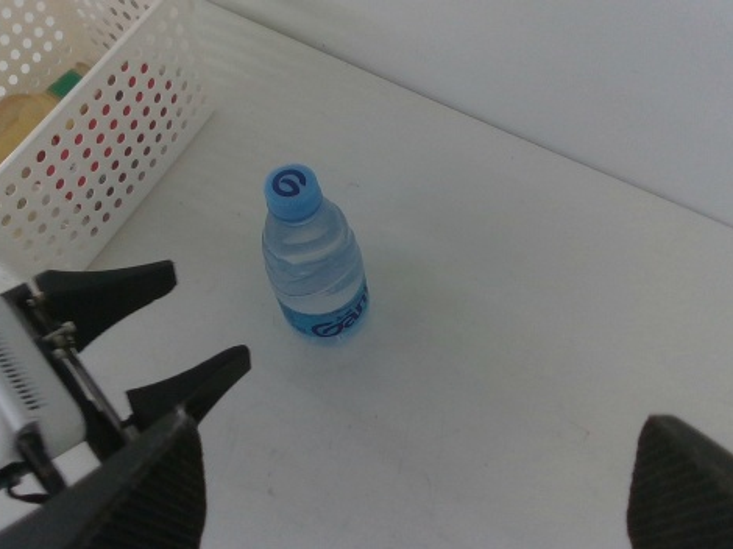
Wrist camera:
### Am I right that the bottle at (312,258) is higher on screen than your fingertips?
Yes.

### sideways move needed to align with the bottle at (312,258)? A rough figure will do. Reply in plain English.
From here, 5 cm to the left.

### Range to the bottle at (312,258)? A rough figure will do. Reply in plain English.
Looks like 44 cm.

